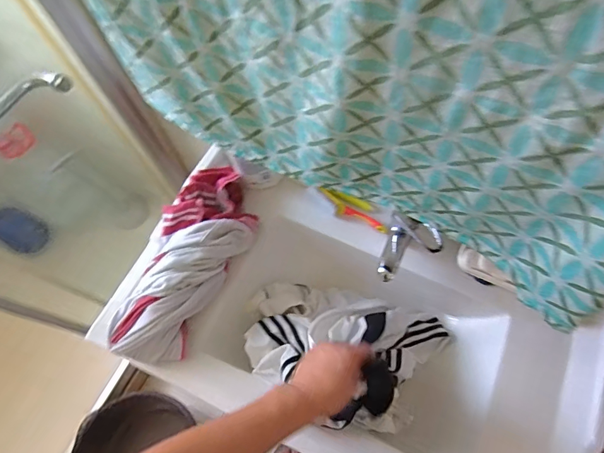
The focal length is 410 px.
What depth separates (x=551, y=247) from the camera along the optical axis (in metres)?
0.371

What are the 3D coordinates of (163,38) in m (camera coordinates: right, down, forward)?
(-0.136, -0.188, 0.424)

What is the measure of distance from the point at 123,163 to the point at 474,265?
1.428 m

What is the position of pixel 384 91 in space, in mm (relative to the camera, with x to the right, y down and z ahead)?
(70, -114, 341)

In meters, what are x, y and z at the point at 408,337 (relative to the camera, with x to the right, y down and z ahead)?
(0.199, 0.208, 0.747)

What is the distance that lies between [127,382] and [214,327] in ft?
2.769

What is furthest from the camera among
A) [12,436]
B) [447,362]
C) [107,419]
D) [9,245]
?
[9,245]

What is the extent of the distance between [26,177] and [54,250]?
1.147ft

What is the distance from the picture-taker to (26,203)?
1.565 meters

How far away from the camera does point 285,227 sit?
2.951 feet

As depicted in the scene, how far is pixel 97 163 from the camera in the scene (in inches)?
63.23

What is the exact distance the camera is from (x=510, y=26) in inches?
9.39

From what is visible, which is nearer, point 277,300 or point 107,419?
point 277,300

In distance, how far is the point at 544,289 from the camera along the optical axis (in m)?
0.391

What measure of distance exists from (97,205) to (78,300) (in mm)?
444

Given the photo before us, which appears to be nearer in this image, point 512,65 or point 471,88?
point 512,65

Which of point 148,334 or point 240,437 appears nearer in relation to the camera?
point 240,437

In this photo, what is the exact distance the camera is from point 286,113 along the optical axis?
1.470 feet

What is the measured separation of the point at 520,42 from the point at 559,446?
2.091 feet

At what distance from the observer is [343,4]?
287mm

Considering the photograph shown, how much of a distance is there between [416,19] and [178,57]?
0.885 feet

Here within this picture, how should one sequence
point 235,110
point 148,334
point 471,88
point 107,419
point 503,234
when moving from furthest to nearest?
point 107,419, point 148,334, point 235,110, point 503,234, point 471,88

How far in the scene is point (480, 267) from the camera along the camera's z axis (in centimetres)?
66.8
